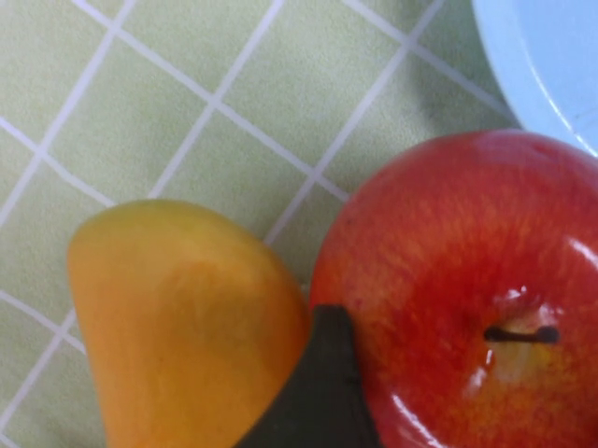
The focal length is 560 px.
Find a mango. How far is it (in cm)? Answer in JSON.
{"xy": [186, 317], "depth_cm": 14.4}
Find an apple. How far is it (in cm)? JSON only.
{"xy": [467, 298], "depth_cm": 9.7}
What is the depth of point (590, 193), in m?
0.10
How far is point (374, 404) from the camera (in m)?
0.10
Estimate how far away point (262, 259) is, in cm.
15.9
